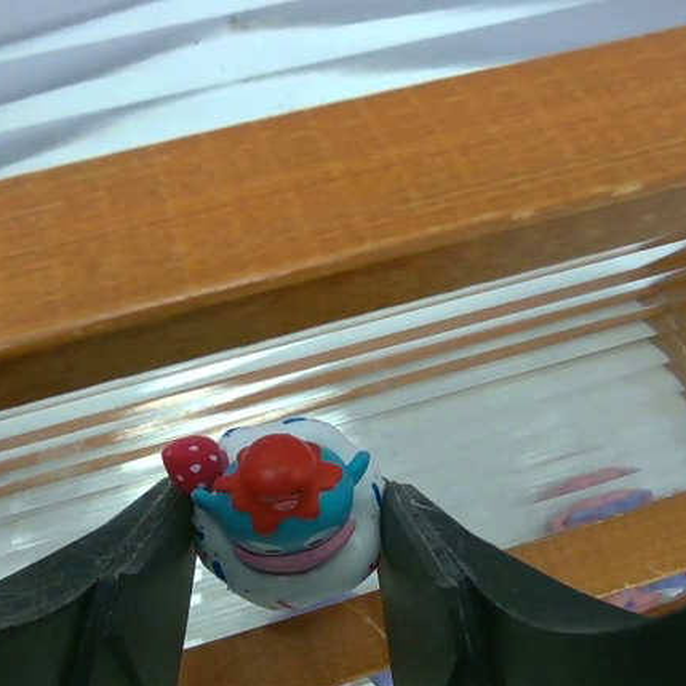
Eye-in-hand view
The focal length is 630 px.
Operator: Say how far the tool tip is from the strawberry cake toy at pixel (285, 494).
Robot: About 39 mm
